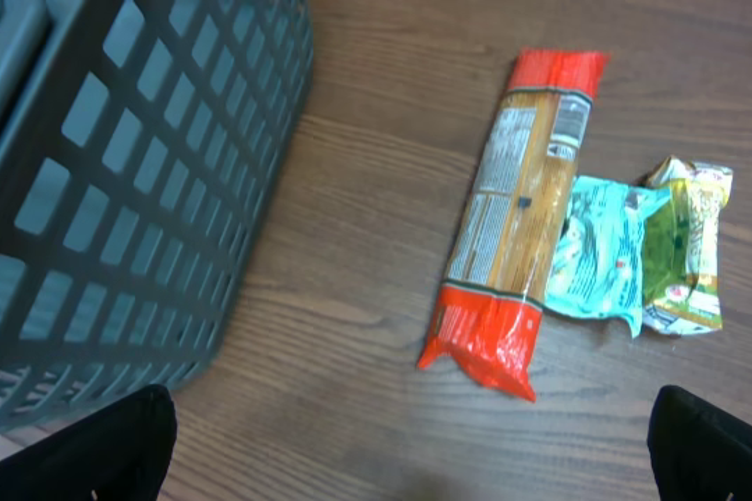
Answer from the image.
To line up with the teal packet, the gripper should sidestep right.
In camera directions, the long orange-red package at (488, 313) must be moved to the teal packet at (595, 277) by 8 centimeters right, 3 centimeters up and 1 centimeter forward.
